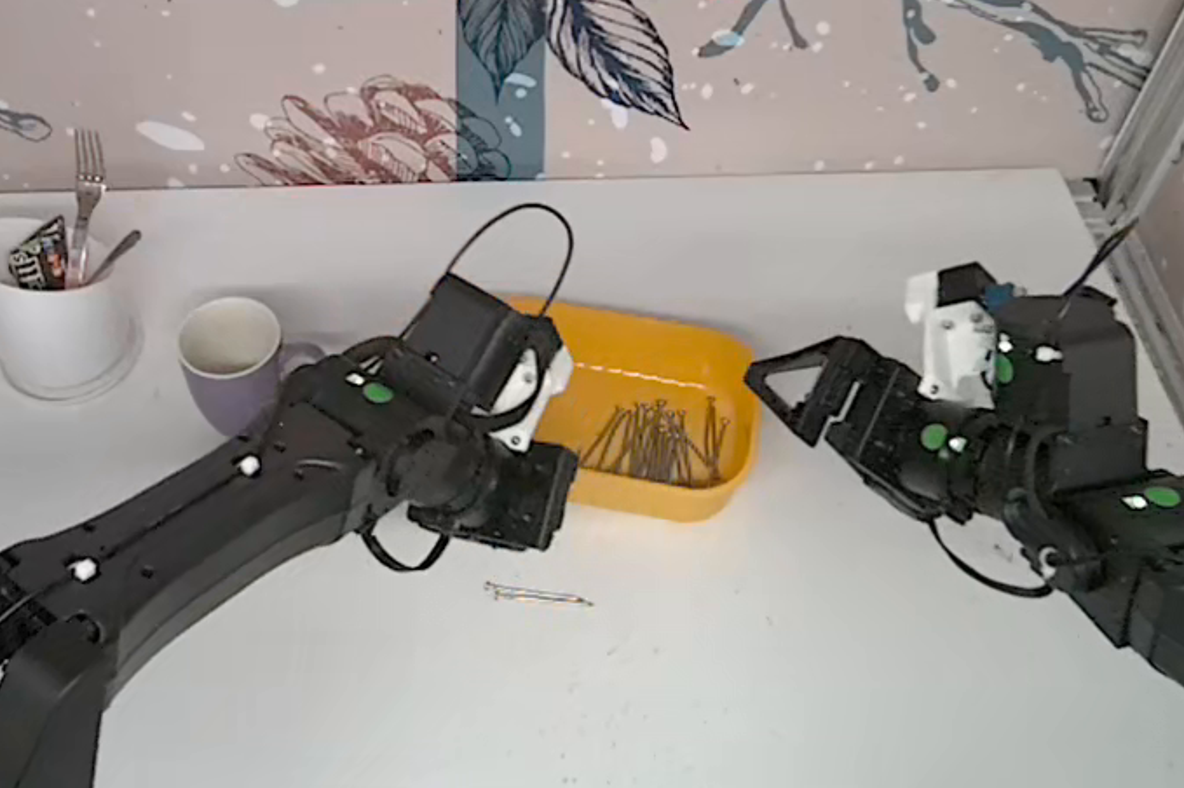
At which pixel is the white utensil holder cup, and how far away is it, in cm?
(54, 337), 101.9 cm
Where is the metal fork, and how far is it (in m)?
(84, 149), 1.073 m
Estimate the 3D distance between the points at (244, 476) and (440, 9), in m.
0.68
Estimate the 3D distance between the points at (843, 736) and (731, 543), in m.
0.17
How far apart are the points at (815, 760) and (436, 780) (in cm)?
26.5
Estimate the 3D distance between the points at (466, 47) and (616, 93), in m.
0.16
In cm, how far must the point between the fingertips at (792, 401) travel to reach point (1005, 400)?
18.4
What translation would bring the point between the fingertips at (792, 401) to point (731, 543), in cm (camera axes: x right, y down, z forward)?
-0.5, 12.5, 16.3
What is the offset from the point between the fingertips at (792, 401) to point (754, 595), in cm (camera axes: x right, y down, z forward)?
0.6, 15.9, 13.3
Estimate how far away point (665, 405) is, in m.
1.07
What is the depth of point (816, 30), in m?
1.18
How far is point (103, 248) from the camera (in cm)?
106.9
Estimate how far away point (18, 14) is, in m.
1.14
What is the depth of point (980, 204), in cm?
123.0
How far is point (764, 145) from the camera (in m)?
1.24
